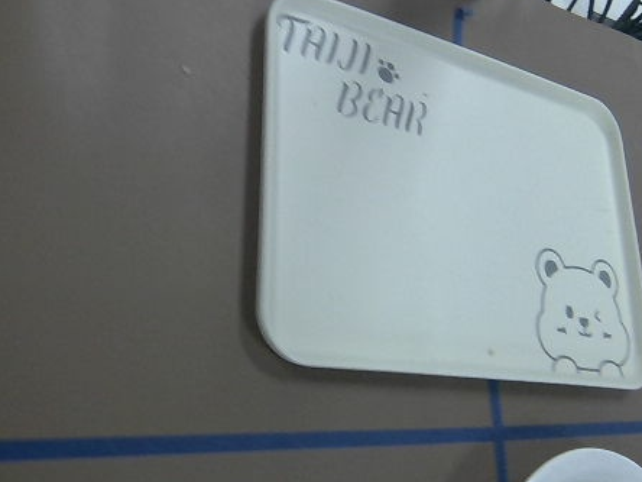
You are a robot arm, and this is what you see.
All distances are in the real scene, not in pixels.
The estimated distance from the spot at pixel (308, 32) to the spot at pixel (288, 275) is 7.1 inches.
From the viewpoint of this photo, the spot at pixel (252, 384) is 15.2 inches away.
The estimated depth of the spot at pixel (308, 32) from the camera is 18.8 inches.
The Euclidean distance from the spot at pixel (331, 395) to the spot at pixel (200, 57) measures 9.0 inches.
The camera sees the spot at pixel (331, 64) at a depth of 19.0 inches.
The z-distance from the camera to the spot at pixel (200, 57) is 16.6 inches.
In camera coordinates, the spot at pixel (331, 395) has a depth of 16.3 inches.
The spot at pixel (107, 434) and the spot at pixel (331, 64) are 11.5 inches apart.
